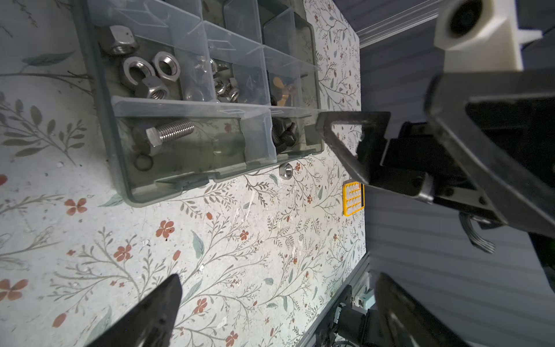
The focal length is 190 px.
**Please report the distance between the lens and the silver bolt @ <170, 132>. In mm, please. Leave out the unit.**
178

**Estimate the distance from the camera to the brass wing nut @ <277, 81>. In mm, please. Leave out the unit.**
310

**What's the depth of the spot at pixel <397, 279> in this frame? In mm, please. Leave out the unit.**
682

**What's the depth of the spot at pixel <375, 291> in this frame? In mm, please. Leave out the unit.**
94

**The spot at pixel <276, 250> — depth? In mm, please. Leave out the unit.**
325

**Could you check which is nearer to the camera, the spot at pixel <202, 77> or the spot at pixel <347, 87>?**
spot at pixel <202, 77>

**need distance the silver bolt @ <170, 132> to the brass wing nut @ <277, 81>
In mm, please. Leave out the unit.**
193

